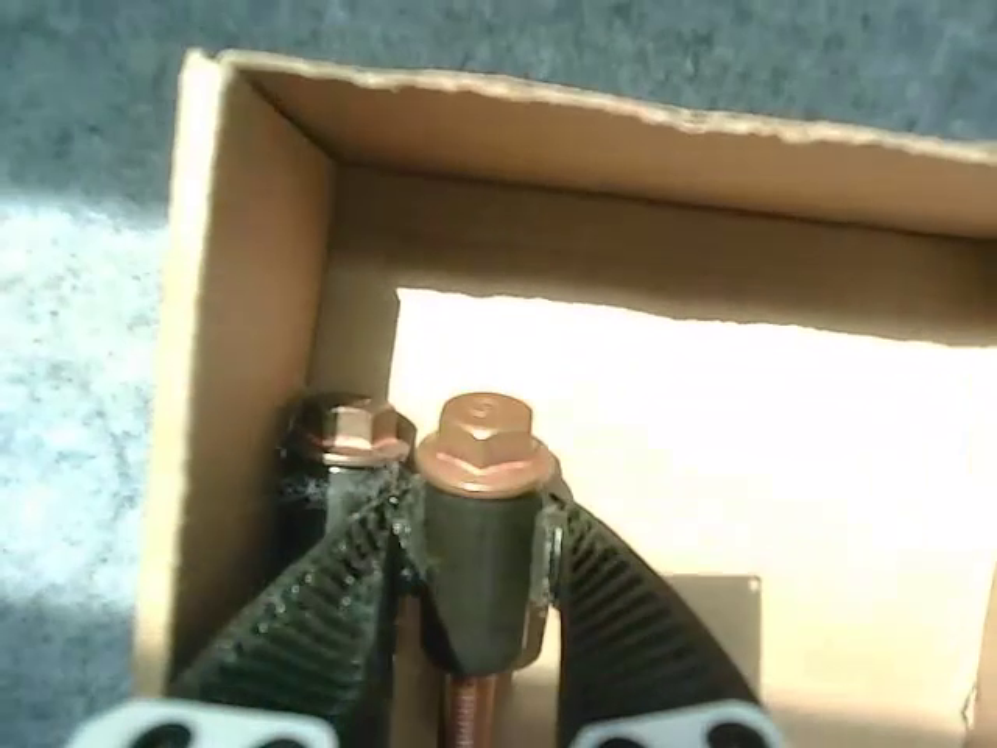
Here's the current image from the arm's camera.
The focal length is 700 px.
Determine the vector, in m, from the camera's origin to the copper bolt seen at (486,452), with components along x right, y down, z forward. (-0.005, 0.012, 0.106)
